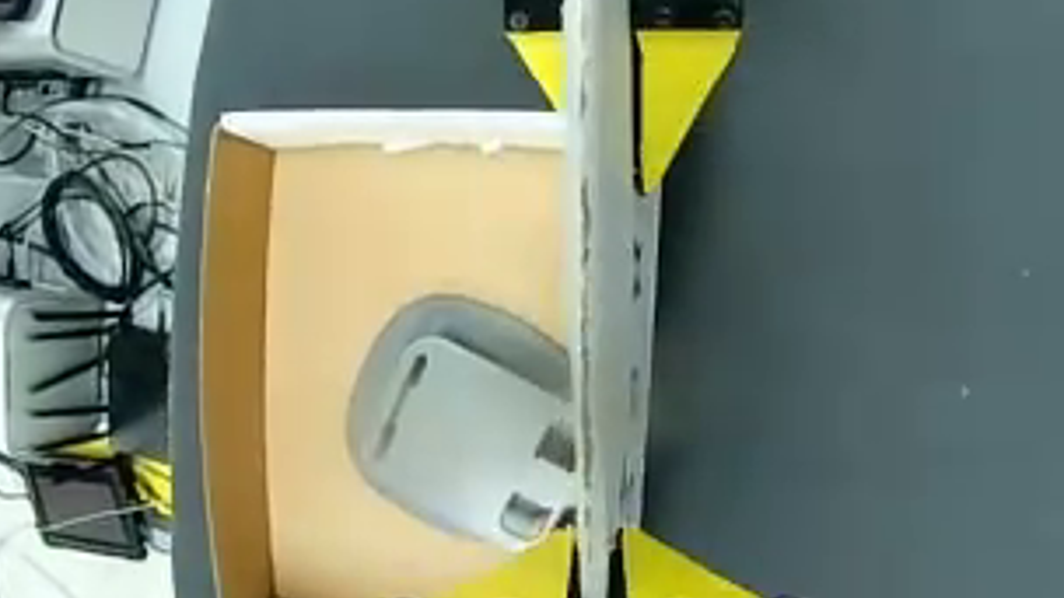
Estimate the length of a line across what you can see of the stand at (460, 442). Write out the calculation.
Physical size ≈ 8.3 cm
Edge pixels: (460, 299), (460, 533)
Size in pixels = 533 − 299 = 234 px
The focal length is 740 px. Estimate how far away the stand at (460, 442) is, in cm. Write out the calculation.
Distance from the camera = focal length × physical size ÷ size in pixels = 740 × 8.3 ÷ 234 = 26.2 cm
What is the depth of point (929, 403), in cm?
25.2
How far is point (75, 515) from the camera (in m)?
1.00
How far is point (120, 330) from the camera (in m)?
0.94
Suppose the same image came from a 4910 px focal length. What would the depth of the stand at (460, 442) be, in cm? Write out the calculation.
Distance from the camera = focal length × physical size ÷ size in pixels = 4910 × 8.3 ÷ 234 = 174.2 cm
